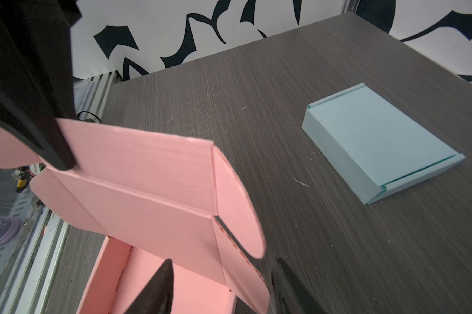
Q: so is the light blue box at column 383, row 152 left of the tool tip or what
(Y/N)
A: N.
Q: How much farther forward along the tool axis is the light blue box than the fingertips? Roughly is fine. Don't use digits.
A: Fourteen centimetres.
